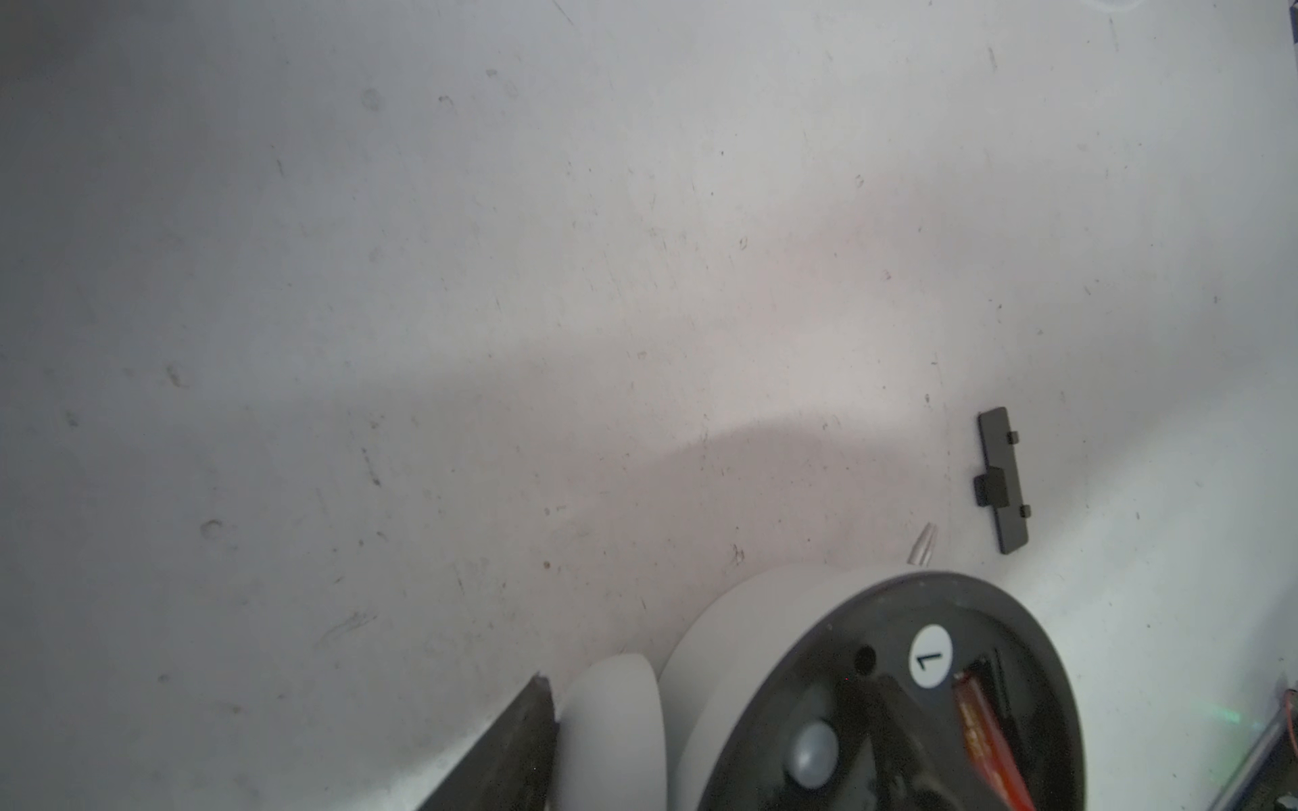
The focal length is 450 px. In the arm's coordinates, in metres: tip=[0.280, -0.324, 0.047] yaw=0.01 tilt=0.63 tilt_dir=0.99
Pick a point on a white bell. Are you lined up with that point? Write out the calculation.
White bell: pixel (617, 731)
Where the gripper would land if it went straight down: (671, 678)
Error right in the picture ≈ -0.014 m
Error up in the picture ≈ -0.003 m
Picture right, in the arm's axes = (cos(yaw), sin(yaw)) = (cos(0.01), sin(0.01)) = (1.000, 0.010)
Picture up, in the arm's axes = (-sin(yaw), cos(yaw)) = (-0.010, 1.000)
Move = error right * picture right + error up * picture up = -0.014 * (1.000, 0.010) + (-0.003) * (-0.010, 1.000) = (-0.014, -0.003) m
Target = tip + move = (0.280, -0.324) + (-0.014, -0.003) = (0.266, -0.327) m
Distance to move = sqrt((-0.014)^2 + (-0.003)^2) = 0.014 m
Lined up (within 0.02 m)? 0.014 < 0.02, so yes
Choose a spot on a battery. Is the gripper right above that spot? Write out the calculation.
Battery: pixel (983, 731)
Where the gripper would land if it went straight down: (671, 678)
Error right in the picture ≈ 0.071 m
Error up in the picture ≈ -0.017 m
Picture right, in the arm's axes = (cos(yaw), sin(yaw)) = (cos(0.01), sin(0.01)) = (1.000, 0.010)
Picture up, in the arm's axes = (-sin(yaw), cos(yaw)) = (-0.010, 1.000)
Move = error right * picture right + error up * picture up = 0.071 * (1.000, 0.010) + (-0.017) * (-0.010, 1.000) = (0.071, -0.016) m
Target = tip + move = (0.280, -0.324) + (0.071, -0.016) = (0.351, -0.340) m
Distance to move = sqrt(0.071^2 + (-0.016)^2) = 0.073 m
Lined up (within 0.02 m)? 0.073 >= 0.02, so no
